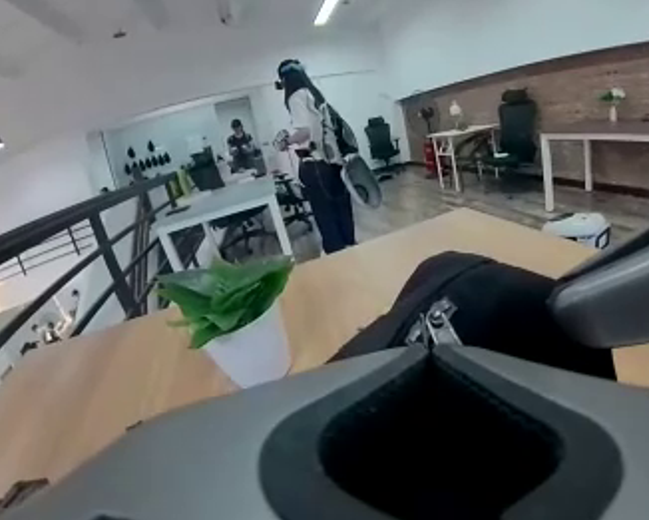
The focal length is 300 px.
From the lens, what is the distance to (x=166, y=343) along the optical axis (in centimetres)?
53.8

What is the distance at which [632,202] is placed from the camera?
1.669 metres

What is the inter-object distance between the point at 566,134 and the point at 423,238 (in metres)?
1.999

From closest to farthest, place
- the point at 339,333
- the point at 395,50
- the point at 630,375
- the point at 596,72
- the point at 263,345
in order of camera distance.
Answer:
the point at 630,375 < the point at 263,345 < the point at 339,333 < the point at 596,72 < the point at 395,50

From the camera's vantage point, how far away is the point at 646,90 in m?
1.234

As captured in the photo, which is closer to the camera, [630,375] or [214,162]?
[630,375]

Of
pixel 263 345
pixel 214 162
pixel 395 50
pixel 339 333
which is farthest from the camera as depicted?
pixel 395 50

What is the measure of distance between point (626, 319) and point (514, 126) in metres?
3.548

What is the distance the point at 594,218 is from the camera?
4.382ft

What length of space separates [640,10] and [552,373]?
304.5 cm

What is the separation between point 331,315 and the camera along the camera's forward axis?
18.83 inches

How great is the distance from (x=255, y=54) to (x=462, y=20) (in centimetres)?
370.3

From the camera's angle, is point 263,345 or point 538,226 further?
point 538,226

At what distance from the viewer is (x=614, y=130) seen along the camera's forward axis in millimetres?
1278

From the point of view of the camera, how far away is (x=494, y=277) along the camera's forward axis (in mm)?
118

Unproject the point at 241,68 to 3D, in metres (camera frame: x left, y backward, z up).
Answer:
(1.683, -4.914, 3.318)

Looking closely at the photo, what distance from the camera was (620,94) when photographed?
4.624 ft

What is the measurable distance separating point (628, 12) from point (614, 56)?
1.350 ft

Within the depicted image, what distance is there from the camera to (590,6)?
1296 mm

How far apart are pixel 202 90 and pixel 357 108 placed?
2905 mm

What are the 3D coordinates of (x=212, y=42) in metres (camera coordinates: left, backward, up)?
(2.268, -4.668, 3.690)

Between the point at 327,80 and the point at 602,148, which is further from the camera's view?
the point at 327,80

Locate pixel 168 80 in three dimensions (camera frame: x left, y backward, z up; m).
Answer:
(3.026, -4.893, 3.022)
